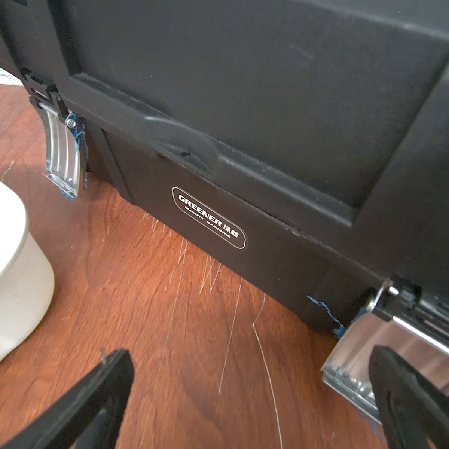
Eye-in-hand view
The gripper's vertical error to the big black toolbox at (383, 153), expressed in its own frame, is 7.1cm up.
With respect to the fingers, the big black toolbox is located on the right.
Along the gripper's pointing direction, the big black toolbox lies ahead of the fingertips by 1.2cm.
